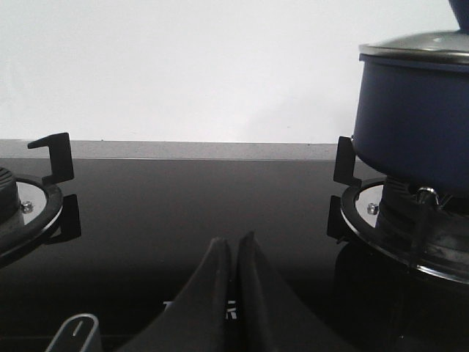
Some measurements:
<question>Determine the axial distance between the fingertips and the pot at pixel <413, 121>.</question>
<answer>Around 0.145 metres</answer>
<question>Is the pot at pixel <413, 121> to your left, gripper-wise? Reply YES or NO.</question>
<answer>NO</answer>
